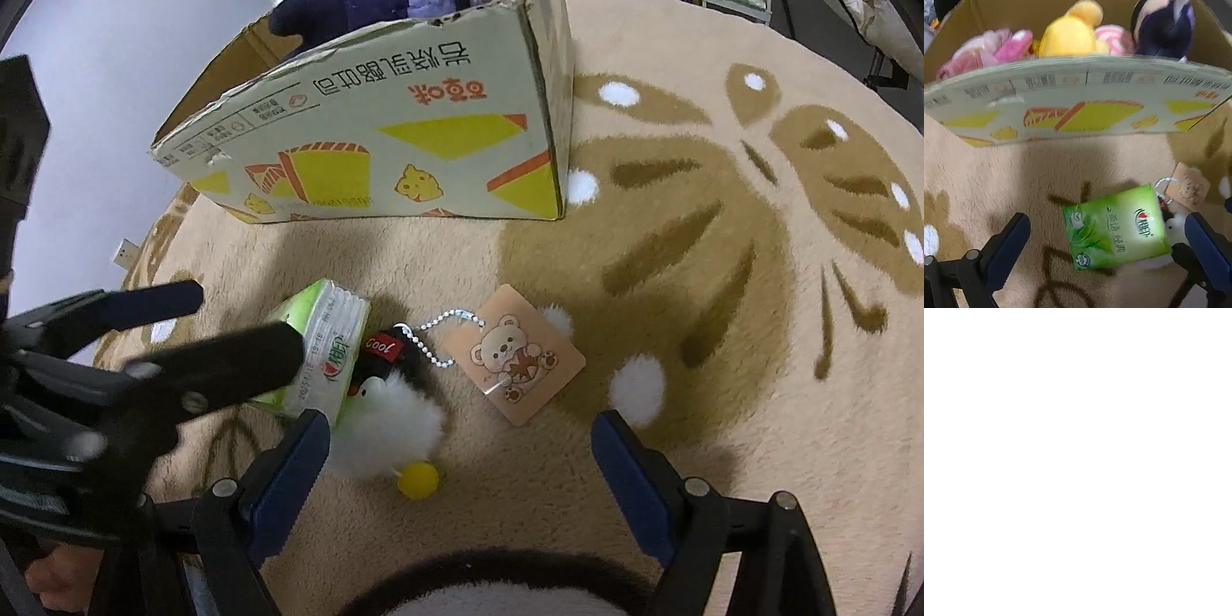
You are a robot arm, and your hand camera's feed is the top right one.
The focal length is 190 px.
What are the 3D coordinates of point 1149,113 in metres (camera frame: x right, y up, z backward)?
(0.057, 0.034, -0.141)

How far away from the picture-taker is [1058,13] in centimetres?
17.1

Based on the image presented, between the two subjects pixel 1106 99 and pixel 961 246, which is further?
pixel 961 246

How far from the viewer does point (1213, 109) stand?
134 millimetres

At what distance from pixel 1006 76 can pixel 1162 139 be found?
0.164 metres

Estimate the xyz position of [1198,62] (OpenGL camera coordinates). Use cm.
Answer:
(11.8, 9.6, -14.4)

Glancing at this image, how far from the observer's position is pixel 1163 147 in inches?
7.18

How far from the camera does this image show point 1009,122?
138 millimetres

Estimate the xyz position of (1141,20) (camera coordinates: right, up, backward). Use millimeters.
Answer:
(41, 97, -103)

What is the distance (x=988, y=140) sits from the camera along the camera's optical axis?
0.166 metres

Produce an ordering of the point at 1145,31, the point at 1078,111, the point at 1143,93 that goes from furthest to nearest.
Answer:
1. the point at 1078,111
2. the point at 1143,93
3. the point at 1145,31

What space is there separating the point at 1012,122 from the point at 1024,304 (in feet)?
0.544

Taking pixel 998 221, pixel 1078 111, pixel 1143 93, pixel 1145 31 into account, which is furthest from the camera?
pixel 998 221

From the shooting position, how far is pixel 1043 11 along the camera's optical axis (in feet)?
0.547

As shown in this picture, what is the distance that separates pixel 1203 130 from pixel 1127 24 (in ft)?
0.544

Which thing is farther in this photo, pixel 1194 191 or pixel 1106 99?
pixel 1194 191

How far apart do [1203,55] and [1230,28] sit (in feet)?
4.283

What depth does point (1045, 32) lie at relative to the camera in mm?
137

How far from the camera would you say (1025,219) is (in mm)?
103

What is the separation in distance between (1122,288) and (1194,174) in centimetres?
14.1

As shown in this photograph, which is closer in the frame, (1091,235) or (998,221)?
(1091,235)

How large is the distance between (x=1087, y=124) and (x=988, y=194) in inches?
4.62

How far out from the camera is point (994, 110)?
11.8cm
